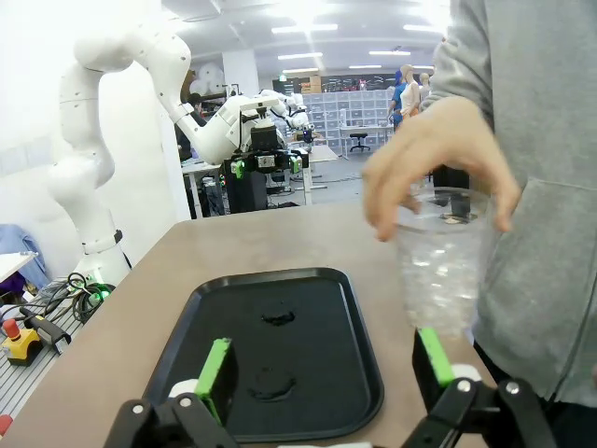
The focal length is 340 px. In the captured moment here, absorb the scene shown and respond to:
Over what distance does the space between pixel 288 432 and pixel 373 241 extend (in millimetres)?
478

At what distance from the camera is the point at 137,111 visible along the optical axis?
5.265ft

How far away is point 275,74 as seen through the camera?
533.7 centimetres

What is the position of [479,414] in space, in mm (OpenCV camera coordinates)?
(58, 57, 84)

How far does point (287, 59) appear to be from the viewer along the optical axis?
5249 mm

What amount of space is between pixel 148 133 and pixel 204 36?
340.3cm

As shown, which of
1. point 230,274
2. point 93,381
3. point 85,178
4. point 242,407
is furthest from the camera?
point 85,178

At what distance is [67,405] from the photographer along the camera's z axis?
0.318m

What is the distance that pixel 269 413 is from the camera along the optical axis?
313 mm

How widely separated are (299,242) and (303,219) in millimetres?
150

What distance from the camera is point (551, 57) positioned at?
0.237 metres

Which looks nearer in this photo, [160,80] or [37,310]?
[160,80]

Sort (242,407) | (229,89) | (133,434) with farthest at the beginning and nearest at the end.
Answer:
(229,89) > (242,407) > (133,434)

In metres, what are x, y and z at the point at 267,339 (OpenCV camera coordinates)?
(-0.041, 0.139, 0.430)

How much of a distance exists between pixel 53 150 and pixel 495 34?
2.194m

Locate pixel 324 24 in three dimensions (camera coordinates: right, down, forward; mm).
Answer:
(373, -3020, 4132)

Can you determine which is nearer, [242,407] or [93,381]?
[242,407]

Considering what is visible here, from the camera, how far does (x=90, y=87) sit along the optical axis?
0.641m

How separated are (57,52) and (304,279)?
204.5cm

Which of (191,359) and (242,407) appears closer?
(242,407)

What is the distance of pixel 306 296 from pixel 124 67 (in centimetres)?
69.1

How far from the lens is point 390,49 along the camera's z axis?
17.327ft

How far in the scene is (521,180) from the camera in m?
0.326
